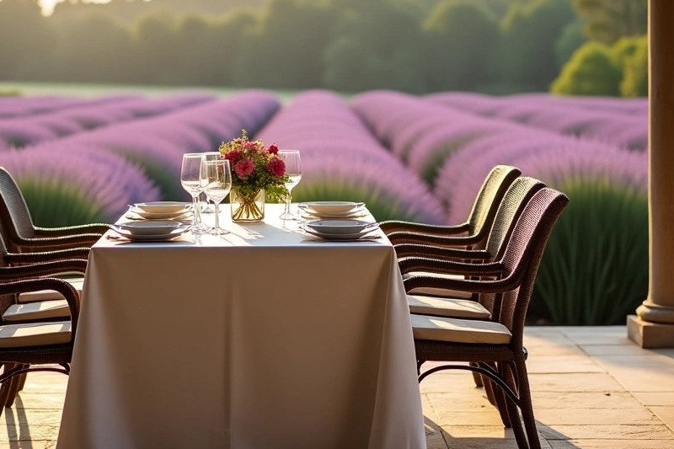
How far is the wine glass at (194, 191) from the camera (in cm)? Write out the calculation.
Endpoints: (191, 153), (195, 234)
True size ~ 28.3 cm
Size in pixels = sqrt((195 - 191)**2 + (234 - 153)**2) = 81 px
Focal length ~ 990 px
Distance = focal length * true size / size in pixels = 990 * 28.3 / 81 = 345.9 cm
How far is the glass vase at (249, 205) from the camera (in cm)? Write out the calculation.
Endpoints: (230, 203), (265, 203)
True size ~ 13.4 cm
Size in pixels = 265 - 230 = 35 px
Distance = focal length * true size / size in pixels = 990 * 13.4 / 35 = 379.0 cm
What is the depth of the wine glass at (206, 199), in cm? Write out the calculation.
Endpoints: (212, 151), (205, 213)
True size ~ 21.7 cm
Size in pixels = sqrt((212 - 205)**2 + (213 - 151)**2) = 62 px
Distance = focal length * true size / size in pixels = 990 * 21.7 / 62 = 346.5 cm
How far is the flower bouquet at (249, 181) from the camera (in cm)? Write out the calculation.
Endpoints: (244, 129), (244, 221)
True size ~ 34.5 cm
Size in pixels = 221 - 129 = 92 px
Distance = focal length * true size / size in pixels = 990 * 34.5 / 92 = 371.2 cm
